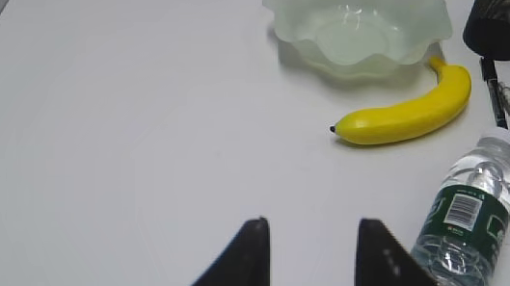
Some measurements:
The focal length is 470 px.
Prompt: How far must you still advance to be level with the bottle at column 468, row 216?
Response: 20.8 cm or so.

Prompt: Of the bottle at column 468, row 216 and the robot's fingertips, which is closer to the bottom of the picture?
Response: The robot's fingertips are closer to the bottom edge than the bottle at column 468, row 216.

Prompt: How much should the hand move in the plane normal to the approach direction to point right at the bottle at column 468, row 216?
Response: Go 11.9 cm to the right and 11.4 cm down.

